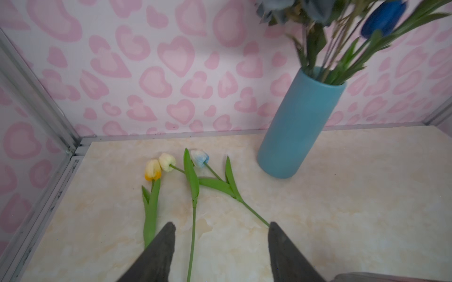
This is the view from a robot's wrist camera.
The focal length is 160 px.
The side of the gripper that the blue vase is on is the right.
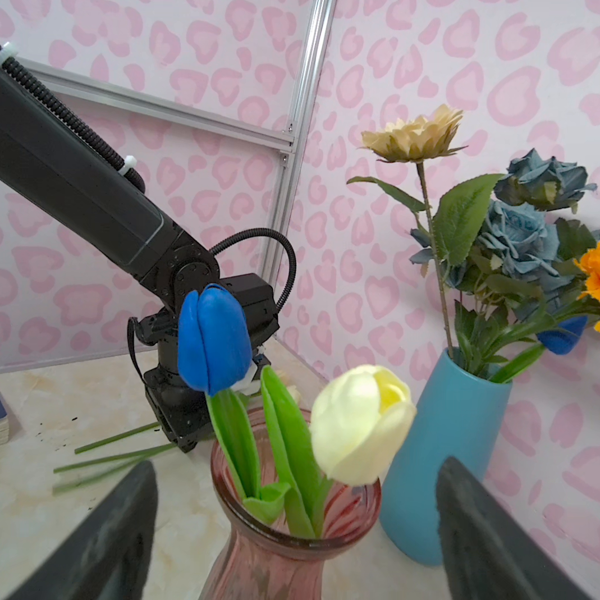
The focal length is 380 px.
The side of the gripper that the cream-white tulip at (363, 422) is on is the right.
